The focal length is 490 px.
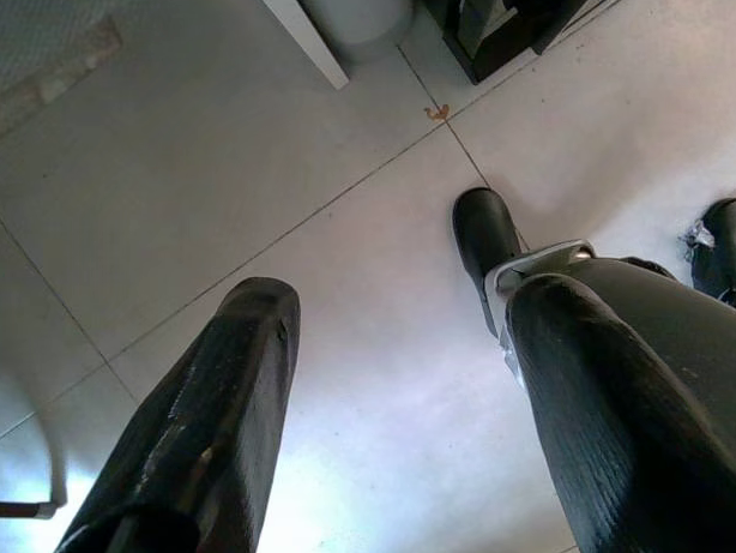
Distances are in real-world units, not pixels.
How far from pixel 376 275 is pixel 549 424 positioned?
0.530 metres

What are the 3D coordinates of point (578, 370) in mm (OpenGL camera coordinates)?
(32, -14, -74)

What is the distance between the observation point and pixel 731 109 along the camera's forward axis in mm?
531

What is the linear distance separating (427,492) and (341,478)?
0.120 metres

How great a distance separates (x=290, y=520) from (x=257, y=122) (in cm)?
54.9

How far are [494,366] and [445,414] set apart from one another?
92 mm

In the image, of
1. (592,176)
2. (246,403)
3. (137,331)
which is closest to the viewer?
(246,403)

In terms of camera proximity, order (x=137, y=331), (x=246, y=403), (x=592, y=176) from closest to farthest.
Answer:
(x=246, y=403) < (x=592, y=176) < (x=137, y=331)

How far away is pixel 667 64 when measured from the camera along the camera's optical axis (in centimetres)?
53.2

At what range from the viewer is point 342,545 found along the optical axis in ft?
2.296

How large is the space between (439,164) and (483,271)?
13.9 cm

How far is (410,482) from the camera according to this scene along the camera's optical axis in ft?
2.188

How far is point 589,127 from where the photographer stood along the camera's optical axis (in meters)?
0.555

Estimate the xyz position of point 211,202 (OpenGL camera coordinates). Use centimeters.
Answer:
(-20.0, 9.5, -62.5)

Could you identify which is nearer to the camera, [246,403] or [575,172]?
[246,403]

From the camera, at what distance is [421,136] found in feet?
1.904

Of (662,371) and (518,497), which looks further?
(518,497)

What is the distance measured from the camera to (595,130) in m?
0.555

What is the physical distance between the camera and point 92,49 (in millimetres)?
610

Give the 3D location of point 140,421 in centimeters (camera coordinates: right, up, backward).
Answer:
(-2.8, -1.8, -6.1)

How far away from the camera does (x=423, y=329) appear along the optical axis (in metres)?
0.622

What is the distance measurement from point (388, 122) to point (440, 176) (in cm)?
8.9

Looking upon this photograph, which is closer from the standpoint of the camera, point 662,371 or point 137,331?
point 662,371
